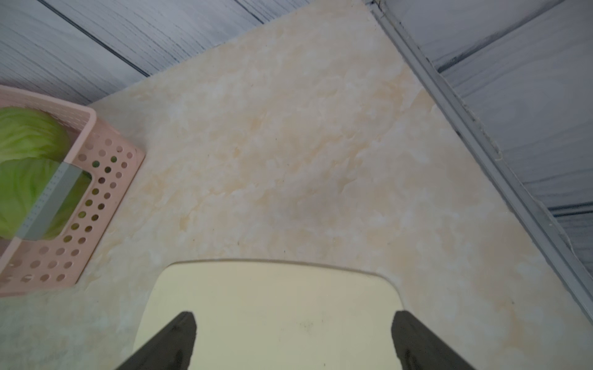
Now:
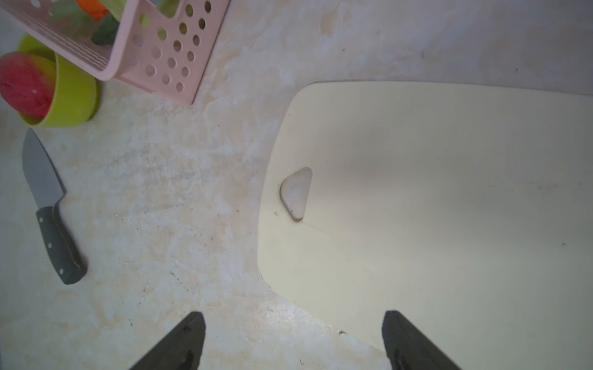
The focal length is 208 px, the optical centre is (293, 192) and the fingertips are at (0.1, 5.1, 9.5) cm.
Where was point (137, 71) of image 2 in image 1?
[11, 284]
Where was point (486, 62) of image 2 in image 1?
[270, 247]
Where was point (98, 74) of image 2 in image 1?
out of view
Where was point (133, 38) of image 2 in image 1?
[11, 263]
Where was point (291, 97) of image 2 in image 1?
[158, 274]
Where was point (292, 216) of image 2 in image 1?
out of view
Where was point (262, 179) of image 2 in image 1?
[131, 347]
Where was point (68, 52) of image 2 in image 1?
out of view
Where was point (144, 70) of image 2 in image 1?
[20, 280]
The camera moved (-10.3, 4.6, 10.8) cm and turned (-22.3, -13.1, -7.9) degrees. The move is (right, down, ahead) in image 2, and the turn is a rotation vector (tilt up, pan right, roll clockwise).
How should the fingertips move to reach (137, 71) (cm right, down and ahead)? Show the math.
Same point in image 1: (11, 284)
Lens distortion: small, but non-square pixels can throw off triangulation
Depth by eye ~ 17.2 cm
Right of the camera ~ -12.9 cm
Down from the camera ~ -9.3 cm
Offset = (right, down, depth) - fingertips = (-12.9, -9.3, 17.2) - (0.1, 5.1, 9.5) = (-13.0, -14.4, 7.7) cm
Between the fingers? no
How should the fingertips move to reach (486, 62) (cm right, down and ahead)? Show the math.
Same point in image 1: (270, 247)
Lens distortion: small
Without the rotation = (270, 247) rotated by (22.3, 13.1, 7.9) degrees = (317, 164)
Parallax in x = 317 - 486 = -169 px
Pixels from centre = 317 - 293 = 24 px
Depth = (focal length * move right - pixels from centre * move ahead) / parallax = (208 * (-10.3) - 24 * 10.8) / (-169) = (-2142.4 - 259.2) / (-169) = -2401.6 / (-169) = 14.2 cm
Right of the camera ~ 13.2 cm
Down from the camera ~ -8.3 cm
Offset = (right, down, depth) - fingertips = (13.2, -8.3, 14.2) - (0.1, 5.1, 9.5) = (13.1, -13.4, 4.7) cm
Between the fingers? no
